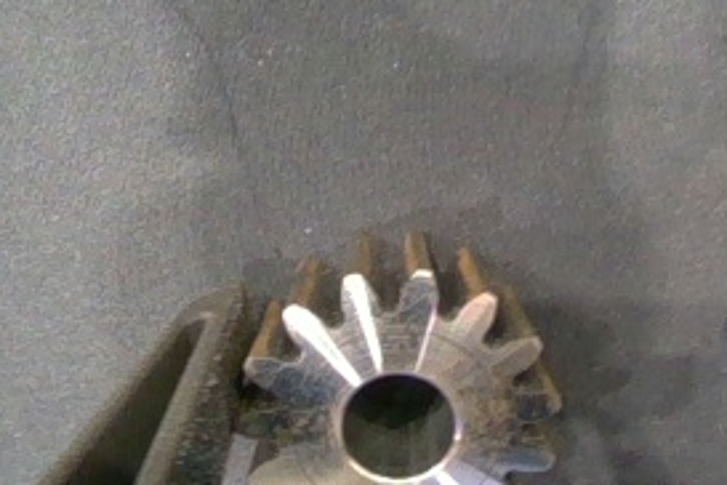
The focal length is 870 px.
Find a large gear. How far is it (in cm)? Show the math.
Position in the image: (371, 443)
Opposite edges: (266, 408), (553, 393)
Apparent span = sqrt((553 - 266)^2 + (408 - 393)^2) = 287 px
Physical span: about 3.6 cm
Depth = focal length * physical span / apparent span = 870 * 3.6 / 287 = 10.9 cm
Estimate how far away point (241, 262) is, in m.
0.130
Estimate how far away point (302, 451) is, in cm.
10.6
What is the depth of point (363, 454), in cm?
10.9
